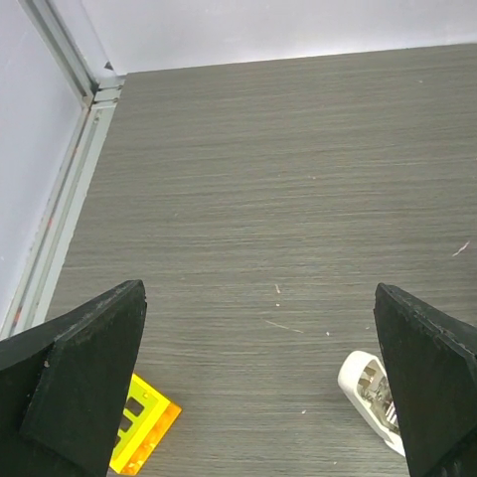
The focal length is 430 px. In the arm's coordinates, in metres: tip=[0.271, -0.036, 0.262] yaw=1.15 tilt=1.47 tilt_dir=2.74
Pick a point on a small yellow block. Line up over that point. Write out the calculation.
Small yellow block: at (140, 435)
Where the gripper would land: (299, 430)
Gap right in the picture ≈ -0.125 m
Gap up in the picture ≈ -0.007 m
Picture right, in the arm's axes = (cos(yaw), sin(yaw)) = (cos(1.15), sin(1.15)) = (0.408, 0.913)
Picture up, in the arm's axes = (-sin(yaw), cos(yaw)) = (-0.913, 0.408)
Move = gap right · picture right + gap up · picture up = -0.125 · (0.408, 0.913) + (-0.007) · (-0.913, 0.408) = (-0.045, -0.117) m
Goal = tip + move = (0.271, -0.036) + (-0.045, -0.117) = (0.226, -0.153) m
Distance to move = √((-0.045)² + (-0.117)²) = 0.125 m
Already lined up (within 0.02 m)? 0.125 ≥ 0.02, so no
